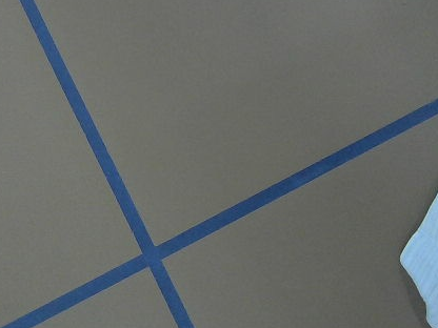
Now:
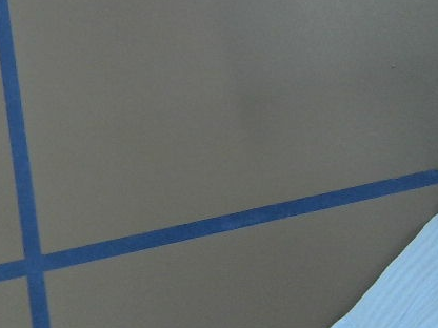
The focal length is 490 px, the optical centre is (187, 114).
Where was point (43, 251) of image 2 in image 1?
[155, 243]
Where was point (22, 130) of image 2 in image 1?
[107, 152]
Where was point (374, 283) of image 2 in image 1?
[435, 196]
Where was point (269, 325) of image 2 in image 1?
[355, 254]
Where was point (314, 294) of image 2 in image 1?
[386, 219]
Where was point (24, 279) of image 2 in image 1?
[148, 269]
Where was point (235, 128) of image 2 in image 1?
[281, 99]
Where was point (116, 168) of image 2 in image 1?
[192, 161]
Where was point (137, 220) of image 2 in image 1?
[222, 198]
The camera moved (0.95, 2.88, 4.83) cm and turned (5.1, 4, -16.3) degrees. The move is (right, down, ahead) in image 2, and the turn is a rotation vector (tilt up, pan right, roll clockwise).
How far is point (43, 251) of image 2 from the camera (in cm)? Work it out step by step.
Match in image 1: (155, 243)
Lens distortion: small
Without the rotation = (155, 243) rotated by (-5.1, -4, 16.3) degrees = (77, 272)
Parallax in x = 77 - 43 = 34 px
Pixels from centre = 77 - 187 = -110 px
Depth = (focal length × move right - pixels from centre × move ahead) / parallax = (490 × 0.95 - (-110) × 4.83) / 34 = (465.5 - (-531.3)) / 34 = 996.8 / 34 = 29.3 cm
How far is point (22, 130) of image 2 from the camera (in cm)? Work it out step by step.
Match in image 1: (107, 152)
Lens distortion: small
Without the rotation = (107, 152) rotated by (-5.1, -4, 16.3) degrees = (57, 167)
Parallax in y = 167 - 130 = 37 px
Pixels from centre = 167 - 114 = 53 px
Depth = (focal length × move down - pixels from centre × move ahead) / parallax = (490 × 2.88 - 53 × 4.83) / 37 = (1411.2 - 255.99) / 37 = 1155.21 / 37 = 31.2 cm
